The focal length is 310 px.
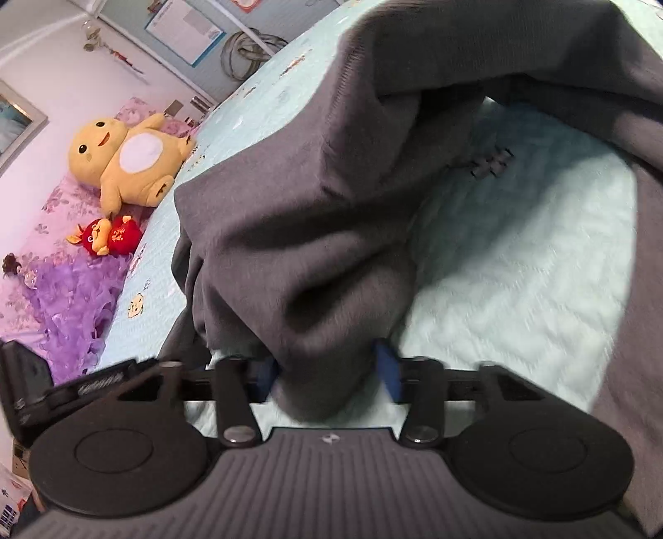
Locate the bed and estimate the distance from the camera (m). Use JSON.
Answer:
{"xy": [518, 265], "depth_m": 0.144}

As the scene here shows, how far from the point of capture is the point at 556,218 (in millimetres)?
138

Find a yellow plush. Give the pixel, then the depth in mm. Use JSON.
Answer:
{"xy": [129, 160], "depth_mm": 1070}

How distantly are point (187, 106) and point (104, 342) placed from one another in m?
1.879

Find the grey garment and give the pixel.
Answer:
[298,216]

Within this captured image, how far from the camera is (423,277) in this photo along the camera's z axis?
0.182 m

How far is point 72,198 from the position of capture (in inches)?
39.97

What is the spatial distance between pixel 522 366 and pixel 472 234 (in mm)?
85

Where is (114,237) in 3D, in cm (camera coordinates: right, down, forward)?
(-85.4, -13.3, 98.5)

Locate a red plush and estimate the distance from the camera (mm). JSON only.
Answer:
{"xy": [106, 234], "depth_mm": 983}

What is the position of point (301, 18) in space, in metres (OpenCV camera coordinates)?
(-0.233, -1.838, 1.680)

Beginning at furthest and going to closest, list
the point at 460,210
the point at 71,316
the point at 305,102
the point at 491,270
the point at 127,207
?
1. the point at 127,207
2. the point at 71,316
3. the point at 305,102
4. the point at 460,210
5. the point at 491,270

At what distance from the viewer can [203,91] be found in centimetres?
211.4

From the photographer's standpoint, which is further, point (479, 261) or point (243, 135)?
point (243, 135)

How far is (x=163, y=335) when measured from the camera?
0.439 meters

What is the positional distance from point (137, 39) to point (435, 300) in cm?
289.8

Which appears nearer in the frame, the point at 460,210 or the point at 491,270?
the point at 491,270

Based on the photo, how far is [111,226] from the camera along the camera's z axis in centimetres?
101.1

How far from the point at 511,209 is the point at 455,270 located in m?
0.052

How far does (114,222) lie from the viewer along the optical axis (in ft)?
3.399

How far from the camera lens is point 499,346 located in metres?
0.133
